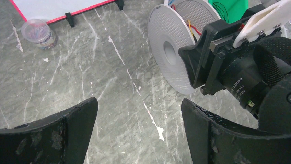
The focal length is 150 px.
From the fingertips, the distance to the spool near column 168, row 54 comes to 218 mm.
